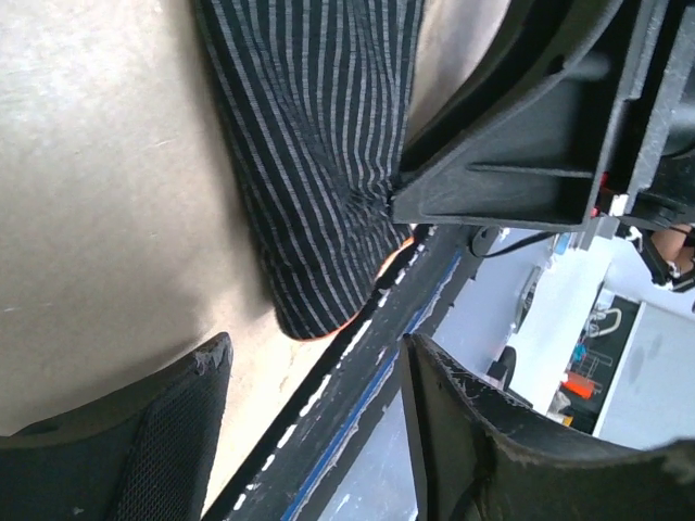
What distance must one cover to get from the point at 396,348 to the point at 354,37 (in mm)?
228

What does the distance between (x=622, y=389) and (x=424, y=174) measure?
3325 mm

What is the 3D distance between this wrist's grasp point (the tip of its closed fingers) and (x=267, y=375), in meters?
0.063

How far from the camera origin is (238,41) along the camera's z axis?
0.361ft

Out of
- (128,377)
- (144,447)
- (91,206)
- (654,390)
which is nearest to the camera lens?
(144,447)

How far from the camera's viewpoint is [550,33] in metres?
0.191

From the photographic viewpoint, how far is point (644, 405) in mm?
2835

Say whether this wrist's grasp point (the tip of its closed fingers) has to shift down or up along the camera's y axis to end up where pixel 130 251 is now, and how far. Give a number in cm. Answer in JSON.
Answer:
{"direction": "up", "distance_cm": 2.9}

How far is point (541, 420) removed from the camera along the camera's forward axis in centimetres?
8.3

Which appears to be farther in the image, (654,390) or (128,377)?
(654,390)

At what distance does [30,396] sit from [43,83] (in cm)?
7.1

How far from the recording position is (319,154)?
0.142 meters

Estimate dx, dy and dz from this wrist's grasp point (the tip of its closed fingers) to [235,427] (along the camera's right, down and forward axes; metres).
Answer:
(-0.040, 0.043, 0.044)

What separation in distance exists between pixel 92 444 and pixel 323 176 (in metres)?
0.099

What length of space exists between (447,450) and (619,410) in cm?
333.4

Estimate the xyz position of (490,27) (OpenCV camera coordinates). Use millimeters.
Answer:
(82, -133, 266)

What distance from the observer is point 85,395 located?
0.123m

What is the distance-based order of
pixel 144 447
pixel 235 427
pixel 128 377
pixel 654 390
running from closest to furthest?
pixel 144 447, pixel 128 377, pixel 235 427, pixel 654 390

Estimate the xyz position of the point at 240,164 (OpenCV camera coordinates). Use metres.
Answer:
(-0.031, -0.028, 0.136)

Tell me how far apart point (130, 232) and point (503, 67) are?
0.540ft

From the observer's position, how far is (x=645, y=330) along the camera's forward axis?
304.5 centimetres

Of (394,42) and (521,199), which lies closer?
(394,42)

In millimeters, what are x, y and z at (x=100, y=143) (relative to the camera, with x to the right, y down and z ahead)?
(-54, -25, 102)

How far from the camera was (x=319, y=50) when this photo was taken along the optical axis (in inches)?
4.91

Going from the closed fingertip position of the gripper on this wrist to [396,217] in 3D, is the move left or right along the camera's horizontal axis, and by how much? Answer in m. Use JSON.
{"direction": "right", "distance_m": 0.026}

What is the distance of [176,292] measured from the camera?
13.7 centimetres
